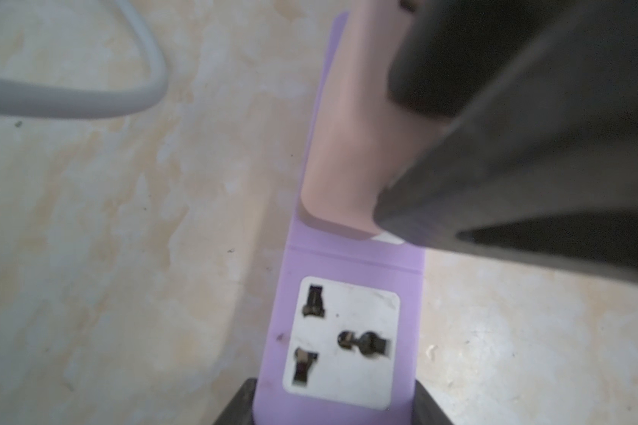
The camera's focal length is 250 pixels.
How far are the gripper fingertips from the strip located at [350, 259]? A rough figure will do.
roughly 5cm

